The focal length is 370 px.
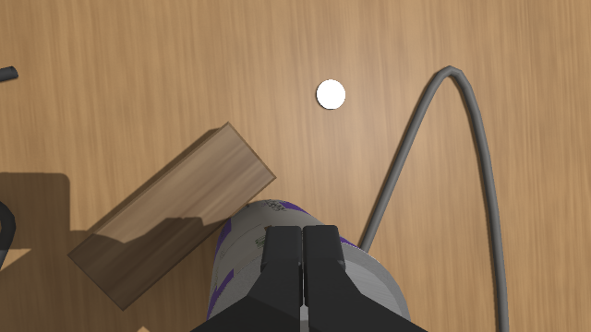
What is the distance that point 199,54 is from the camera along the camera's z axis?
0.220 m

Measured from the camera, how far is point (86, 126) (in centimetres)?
21.0

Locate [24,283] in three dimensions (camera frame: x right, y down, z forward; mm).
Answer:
(-151, 65, 206)

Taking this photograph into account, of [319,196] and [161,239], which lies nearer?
[161,239]

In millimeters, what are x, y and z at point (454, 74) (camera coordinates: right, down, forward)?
(105, -61, 245)

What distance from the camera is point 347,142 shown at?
0.780ft

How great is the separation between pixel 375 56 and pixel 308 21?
4.8 centimetres

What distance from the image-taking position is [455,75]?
245 mm

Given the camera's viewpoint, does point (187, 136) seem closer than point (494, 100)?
Yes

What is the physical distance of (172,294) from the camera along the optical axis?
22.0cm

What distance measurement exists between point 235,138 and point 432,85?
13.5 cm

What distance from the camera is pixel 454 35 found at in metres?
0.250

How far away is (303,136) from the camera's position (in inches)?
9.16

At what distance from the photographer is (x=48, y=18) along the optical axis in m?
0.205

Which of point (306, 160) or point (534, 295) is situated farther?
point (534, 295)

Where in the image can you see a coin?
(331, 94)

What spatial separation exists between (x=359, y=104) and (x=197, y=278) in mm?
148

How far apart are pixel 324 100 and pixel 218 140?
0.076 meters

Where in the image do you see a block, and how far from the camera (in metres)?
[173, 217], 0.190 metres
